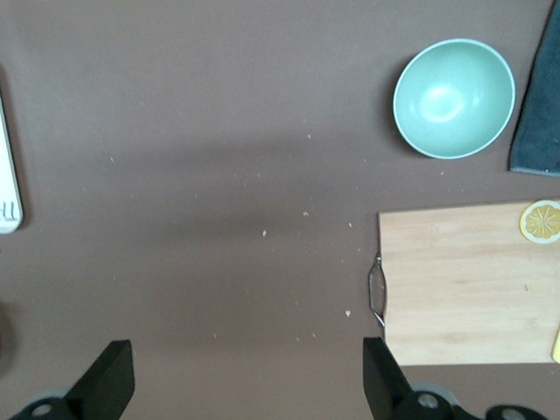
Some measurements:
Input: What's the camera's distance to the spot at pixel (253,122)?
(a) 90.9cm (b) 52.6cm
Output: (b)
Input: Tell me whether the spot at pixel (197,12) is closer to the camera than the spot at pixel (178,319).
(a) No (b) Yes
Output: (b)
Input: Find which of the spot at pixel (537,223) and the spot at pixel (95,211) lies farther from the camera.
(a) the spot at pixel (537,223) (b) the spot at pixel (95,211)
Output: (b)
